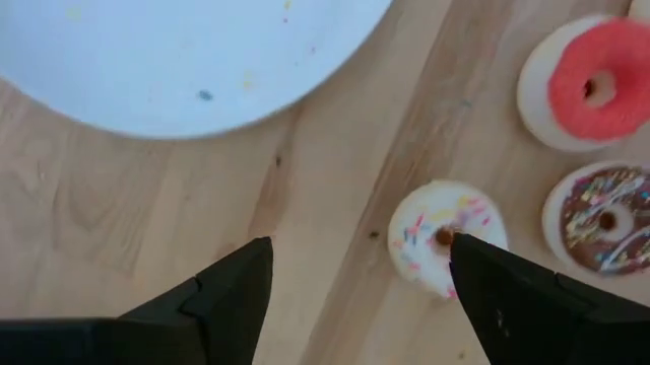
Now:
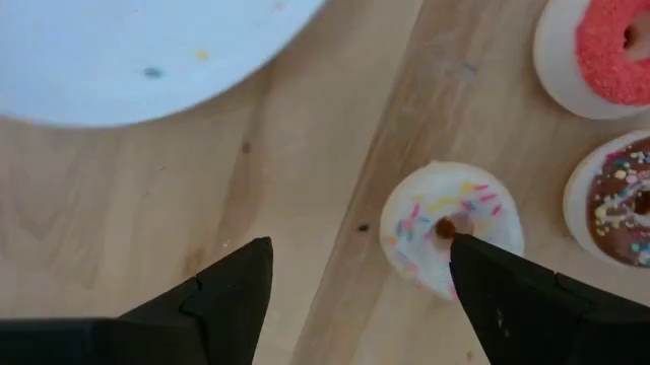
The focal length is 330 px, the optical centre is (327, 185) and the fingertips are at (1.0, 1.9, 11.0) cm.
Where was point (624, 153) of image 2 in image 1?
[588, 180]
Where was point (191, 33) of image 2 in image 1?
[239, 67]
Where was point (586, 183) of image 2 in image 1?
[559, 202]
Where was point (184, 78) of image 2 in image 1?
[230, 102]
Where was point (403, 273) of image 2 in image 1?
[407, 274]
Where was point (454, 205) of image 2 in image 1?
[451, 215]
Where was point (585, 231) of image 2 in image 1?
[559, 242]
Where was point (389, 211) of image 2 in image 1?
[396, 221]
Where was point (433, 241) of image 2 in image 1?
[433, 247]
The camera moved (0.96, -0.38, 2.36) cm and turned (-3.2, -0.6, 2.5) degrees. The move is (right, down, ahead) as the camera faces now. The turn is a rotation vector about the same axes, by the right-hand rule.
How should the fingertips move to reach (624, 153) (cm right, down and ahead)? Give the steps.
Match in image 1: (588, 180)
Lens distortion: small
With the camera's turn undone = (588, 180) rotated by (3.2, 0.6, -2.5) degrees = (594, 150)
Shift in x = 594 − 624 = -30 px
Pixels from centre = 594 − 327 = 267 px
Depth = (focal length × move right − pixels from centre × move ahead) / shift = (330 × 0.96 − 267 × 2.36) / (-30) = (316.8 − 630.12) / (-30) = -313.32 / (-30) = 10.4 cm
Right of the camera = (x − centre x) × depth / focal length = (624 − 327) × 10.4 / 330 = 9.4 cm
Down from the camera = (y − centre y) × depth / focal length = (153 − 185) × 10.4 / 330 = -1.0 cm
Offset = (right, down, depth) − fingertips = (9.4, -1.0, 10.4) − (1.0, 1.9, 11.0) = (8.4, -2.9, -0.6) cm
Between the fingers? no
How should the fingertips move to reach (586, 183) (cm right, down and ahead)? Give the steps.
Match in image 1: (559, 202)
Lens distortion: small
With the camera's turn undone = (559, 202) rotated by (3.2, 0.6, -2.5) degrees = (564, 173)
Shift in x = 564 − 586 = -22 px
Pixels from centre = 564 − 327 = 237 px
Depth = (focal length × move right − pixels from centre × move ahead) / shift = (330 × 0.96 − 237 × 2.36) / (-22) = (316.8 − 559.32) / (-22) = -242.52 / (-22) = 11.0 cm
Right of the camera ≈ 8.8 cm
Down from the camera ≈ -0.1 cm
Offset = (right, down, depth) − fingertips = (8.8, -0.1, 11.0) − (1.0, 1.9, 11.0) = (7.8, -2.0, 0.0) cm
Between the fingers? no
